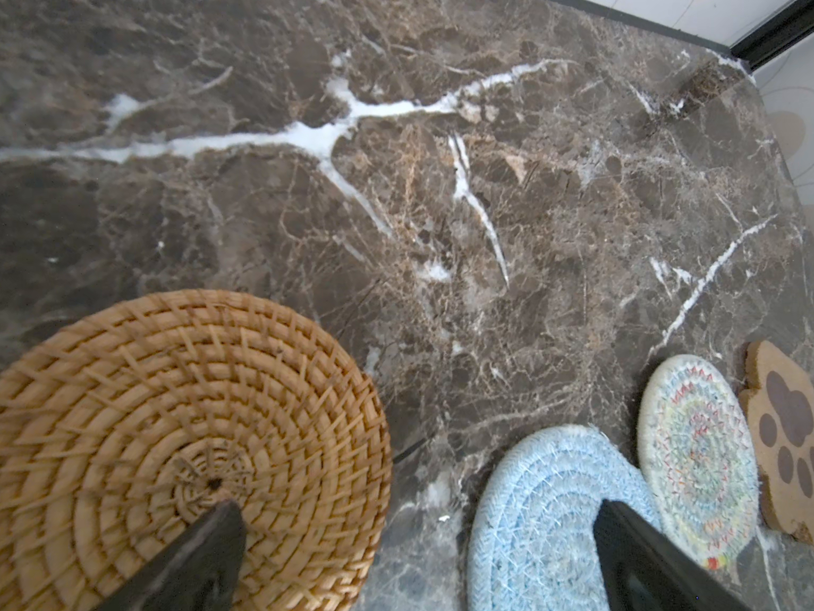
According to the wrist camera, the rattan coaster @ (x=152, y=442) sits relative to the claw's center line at 1.8 cm up.
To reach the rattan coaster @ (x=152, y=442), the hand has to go left.
